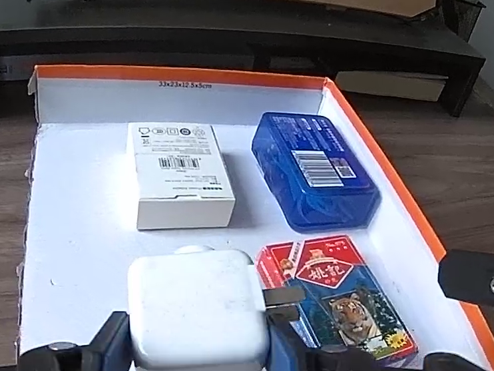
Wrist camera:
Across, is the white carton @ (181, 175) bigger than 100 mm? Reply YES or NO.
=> NO
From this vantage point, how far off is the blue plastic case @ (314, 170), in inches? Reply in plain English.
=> From the lens, the blue plastic case @ (314, 170) is about 12 in away.
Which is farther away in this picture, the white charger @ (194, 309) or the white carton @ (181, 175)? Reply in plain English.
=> Measured from the camera, the farther of the white charger @ (194, 309) and the white carton @ (181, 175) is the white carton.
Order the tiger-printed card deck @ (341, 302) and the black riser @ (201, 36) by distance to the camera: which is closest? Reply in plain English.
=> Looking at the tiger-printed card deck @ (341, 302) and the black riser @ (201, 36), the camera sits closer to the tiger-printed card deck.
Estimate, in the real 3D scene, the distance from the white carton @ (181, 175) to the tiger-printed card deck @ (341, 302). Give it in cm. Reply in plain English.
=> Going straight from the white carton @ (181, 175) to the tiger-printed card deck @ (341, 302) covers 12 cm.
